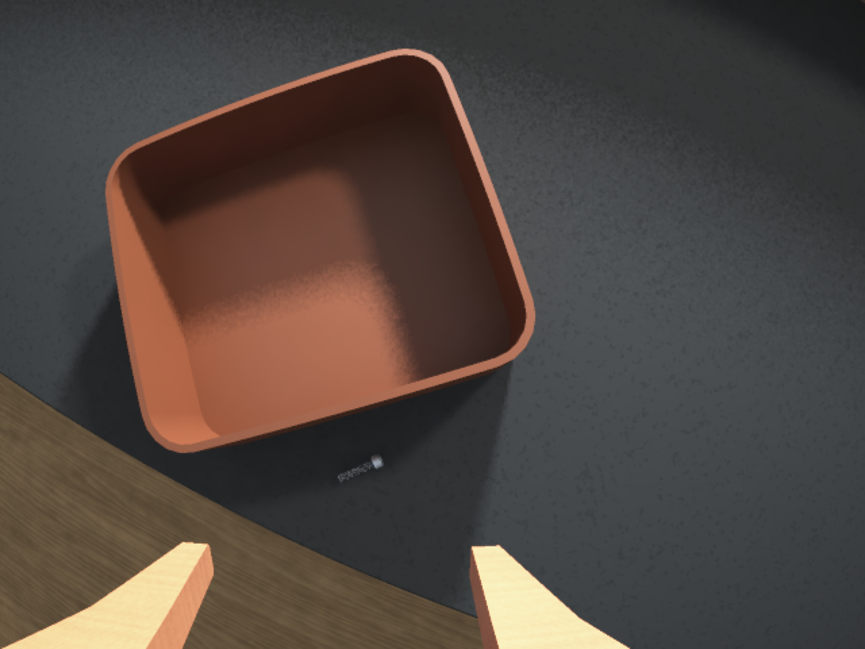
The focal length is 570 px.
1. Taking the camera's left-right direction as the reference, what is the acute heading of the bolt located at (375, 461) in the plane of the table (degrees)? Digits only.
26
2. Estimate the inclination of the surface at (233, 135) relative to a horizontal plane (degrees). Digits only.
90
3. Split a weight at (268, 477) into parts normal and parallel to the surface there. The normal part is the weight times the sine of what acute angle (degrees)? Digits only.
90
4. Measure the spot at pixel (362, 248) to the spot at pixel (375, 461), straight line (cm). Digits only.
15
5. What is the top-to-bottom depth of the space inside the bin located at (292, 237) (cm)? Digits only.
8
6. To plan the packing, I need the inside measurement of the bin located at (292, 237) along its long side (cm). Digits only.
24
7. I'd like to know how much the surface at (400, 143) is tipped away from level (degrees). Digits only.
0
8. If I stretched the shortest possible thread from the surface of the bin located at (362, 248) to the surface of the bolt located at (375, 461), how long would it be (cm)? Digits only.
3
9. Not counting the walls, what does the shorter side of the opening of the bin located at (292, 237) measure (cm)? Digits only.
20
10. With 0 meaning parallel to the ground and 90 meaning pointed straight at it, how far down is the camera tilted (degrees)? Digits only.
82
